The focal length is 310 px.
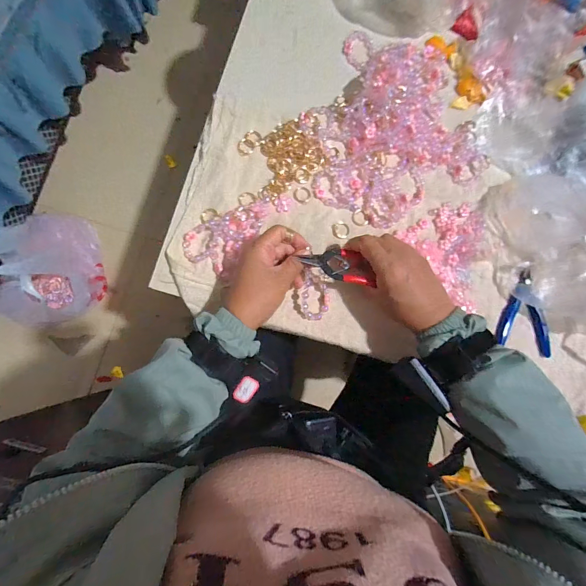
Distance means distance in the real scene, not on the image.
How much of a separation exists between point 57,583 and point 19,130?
34.49 inches

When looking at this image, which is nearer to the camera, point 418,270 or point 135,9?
point 418,270

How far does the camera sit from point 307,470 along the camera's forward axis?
0.282m

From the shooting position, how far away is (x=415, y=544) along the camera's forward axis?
229 millimetres

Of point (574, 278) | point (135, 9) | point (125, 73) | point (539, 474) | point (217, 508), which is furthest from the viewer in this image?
point (125, 73)

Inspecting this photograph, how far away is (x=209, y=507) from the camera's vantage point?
0.232 metres

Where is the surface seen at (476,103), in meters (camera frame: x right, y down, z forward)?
(0.269, -0.278, 0.461)

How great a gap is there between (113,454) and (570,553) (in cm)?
38.3

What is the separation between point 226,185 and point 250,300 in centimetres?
17.6

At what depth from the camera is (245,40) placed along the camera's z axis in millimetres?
448

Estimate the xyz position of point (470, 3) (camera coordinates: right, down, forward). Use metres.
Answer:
(0.255, -0.415, 0.451)

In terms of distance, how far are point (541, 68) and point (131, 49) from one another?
41.73 inches

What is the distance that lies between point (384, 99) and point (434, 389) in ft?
1.200

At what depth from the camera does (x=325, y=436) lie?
0.397 meters

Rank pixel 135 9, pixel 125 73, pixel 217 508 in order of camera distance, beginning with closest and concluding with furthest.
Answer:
pixel 217 508 → pixel 135 9 → pixel 125 73

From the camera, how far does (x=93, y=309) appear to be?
872mm

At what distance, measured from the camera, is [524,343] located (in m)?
0.454

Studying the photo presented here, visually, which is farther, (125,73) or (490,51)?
(125,73)

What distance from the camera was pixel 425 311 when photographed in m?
0.347

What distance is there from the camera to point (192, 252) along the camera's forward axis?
40.7 centimetres

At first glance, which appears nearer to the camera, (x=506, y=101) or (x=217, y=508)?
(x=217, y=508)

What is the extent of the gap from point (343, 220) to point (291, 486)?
318mm

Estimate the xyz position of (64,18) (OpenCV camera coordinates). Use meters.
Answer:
(-0.483, -0.581, 0.667)
